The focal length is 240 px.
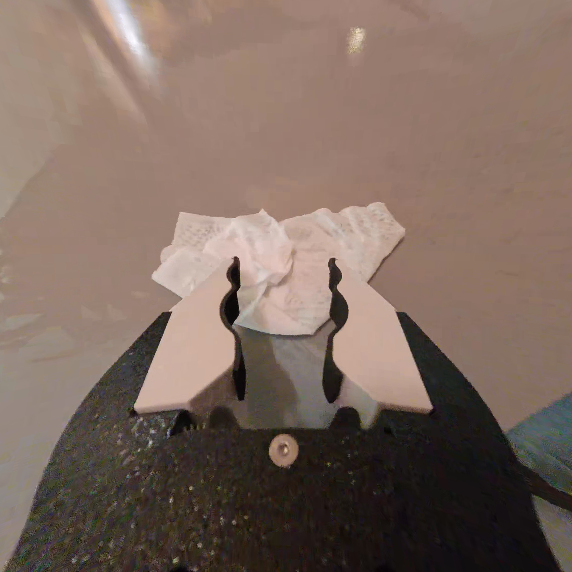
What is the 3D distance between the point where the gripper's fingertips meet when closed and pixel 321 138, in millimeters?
117

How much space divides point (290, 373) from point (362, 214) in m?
0.122

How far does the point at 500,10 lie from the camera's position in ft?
0.723

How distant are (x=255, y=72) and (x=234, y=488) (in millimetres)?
289

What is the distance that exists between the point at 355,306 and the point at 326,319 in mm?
64

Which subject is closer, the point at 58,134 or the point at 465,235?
the point at 465,235

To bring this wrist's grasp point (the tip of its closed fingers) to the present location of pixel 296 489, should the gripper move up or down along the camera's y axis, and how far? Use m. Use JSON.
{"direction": "down", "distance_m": 0.052}

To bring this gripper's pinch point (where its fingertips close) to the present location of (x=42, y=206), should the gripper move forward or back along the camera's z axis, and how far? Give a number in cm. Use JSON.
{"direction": "forward", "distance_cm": 3.9}

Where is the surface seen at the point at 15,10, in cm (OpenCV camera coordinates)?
(-28.8, -29.4, 25.6)

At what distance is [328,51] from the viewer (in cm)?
21.9

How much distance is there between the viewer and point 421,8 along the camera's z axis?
22.7cm

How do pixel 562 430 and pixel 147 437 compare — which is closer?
pixel 147 437

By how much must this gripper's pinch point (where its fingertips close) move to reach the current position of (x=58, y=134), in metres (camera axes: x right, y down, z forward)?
(-0.199, -0.118, 0.057)

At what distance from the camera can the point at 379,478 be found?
46 mm

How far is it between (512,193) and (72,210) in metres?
0.333

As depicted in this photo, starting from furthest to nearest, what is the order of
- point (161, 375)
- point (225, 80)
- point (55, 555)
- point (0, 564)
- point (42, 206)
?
point (225, 80)
point (42, 206)
point (0, 564)
point (161, 375)
point (55, 555)

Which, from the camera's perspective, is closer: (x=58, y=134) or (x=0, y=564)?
(x=0, y=564)

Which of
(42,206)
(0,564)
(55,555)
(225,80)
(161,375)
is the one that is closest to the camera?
(55,555)

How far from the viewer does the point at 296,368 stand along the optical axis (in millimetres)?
152

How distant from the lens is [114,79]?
22.4 centimetres

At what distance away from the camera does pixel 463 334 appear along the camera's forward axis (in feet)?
0.499

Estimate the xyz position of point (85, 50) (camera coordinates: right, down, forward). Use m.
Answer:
(-0.196, -0.231, 0.235)

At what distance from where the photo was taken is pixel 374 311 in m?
0.094

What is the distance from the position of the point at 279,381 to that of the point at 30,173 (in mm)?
264

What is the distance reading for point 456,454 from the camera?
53mm

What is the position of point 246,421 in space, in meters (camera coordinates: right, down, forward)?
(-0.024, 0.082, 0.145)

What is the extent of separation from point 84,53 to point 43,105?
6.9 centimetres
